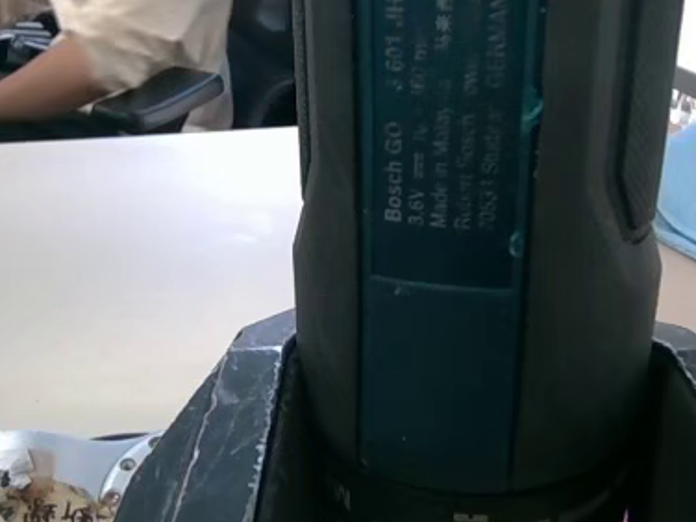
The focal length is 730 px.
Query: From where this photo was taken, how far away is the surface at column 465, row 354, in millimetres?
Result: about 65 mm
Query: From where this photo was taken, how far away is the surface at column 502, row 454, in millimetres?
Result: about 68 mm
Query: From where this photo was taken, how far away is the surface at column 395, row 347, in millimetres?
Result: about 67 mm
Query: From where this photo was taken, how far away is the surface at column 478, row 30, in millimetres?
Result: about 57 mm
